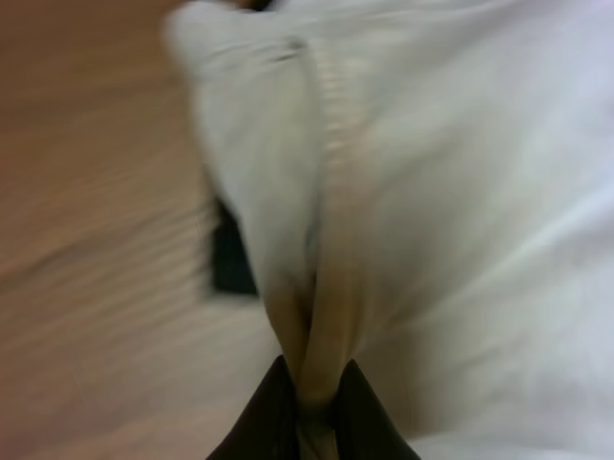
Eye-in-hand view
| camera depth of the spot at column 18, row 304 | 25 cm |
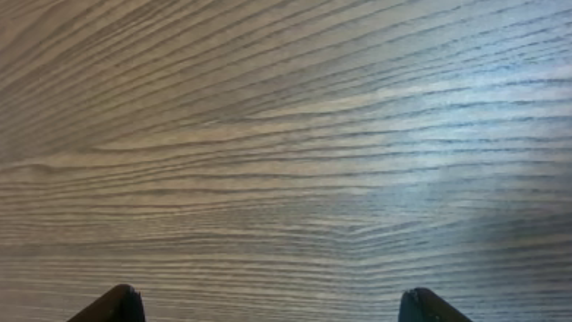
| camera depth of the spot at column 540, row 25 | 22 cm |
